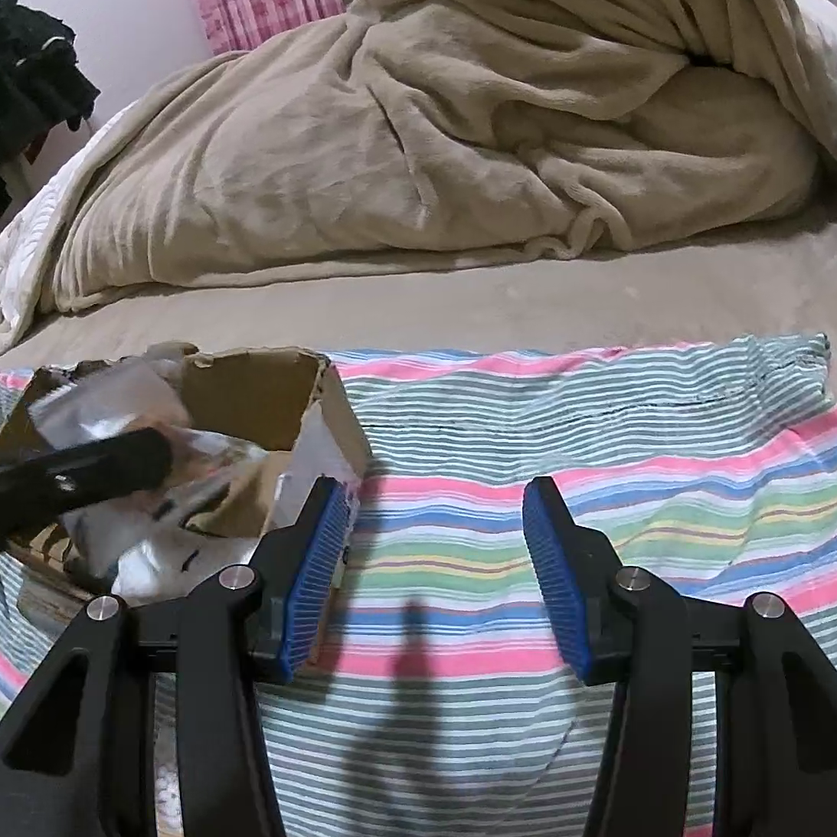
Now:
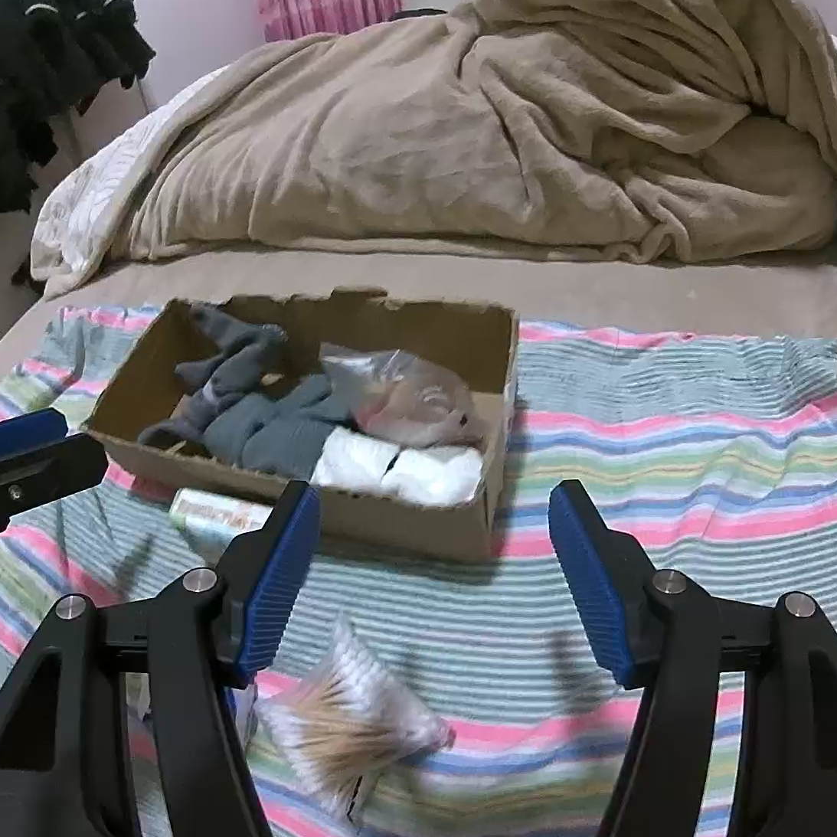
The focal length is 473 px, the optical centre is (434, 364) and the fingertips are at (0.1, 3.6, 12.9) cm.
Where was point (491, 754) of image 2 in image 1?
out of view
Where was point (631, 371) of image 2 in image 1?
[535, 408]
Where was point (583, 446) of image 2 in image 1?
[450, 524]
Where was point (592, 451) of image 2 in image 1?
[464, 530]
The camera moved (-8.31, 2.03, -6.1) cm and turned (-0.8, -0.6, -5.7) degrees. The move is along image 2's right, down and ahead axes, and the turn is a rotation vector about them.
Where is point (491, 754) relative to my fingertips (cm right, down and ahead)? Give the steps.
In image 1: out of view, so can't triangulate
Estimated depth ≈ 14.9 cm
Right of the camera ≈ 2.4 cm
Down from the camera ≈ 16.6 cm
Offset = (right, down, depth) - fingertips = (2.4, 16.6, 14.9) - (0.1, 3.6, 12.9) = (2.3, 13.0, 2.0) cm
Between the fingers? no
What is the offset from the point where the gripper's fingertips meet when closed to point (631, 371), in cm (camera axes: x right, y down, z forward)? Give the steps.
In image 1: (535, 408)
Lens distortion: too large to triangulate
Estimated depth ≈ 30.9 cm
Right of the camera ≈ 13.7 cm
Down from the camera ≈ 0.5 cm
Offset = (right, down, depth) - fingertips = (13.7, 0.5, 30.9) - (0.1, 3.6, 12.9) = (13.6, -3.1, 18.0) cm
Between the fingers? no
